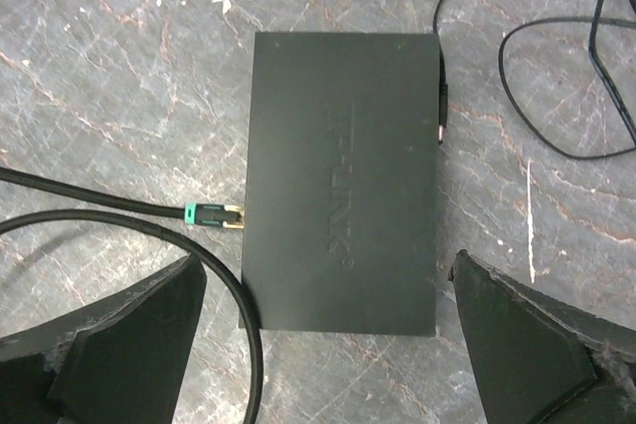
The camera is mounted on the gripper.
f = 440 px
[INFO] approx. length of the black box at (338, 264): 15.7 centimetres
[INFO] the black box at (338, 264) - width: 9.8 centimetres
[INFO] the black box at (338, 264) distance from lens: 22.6 centimetres
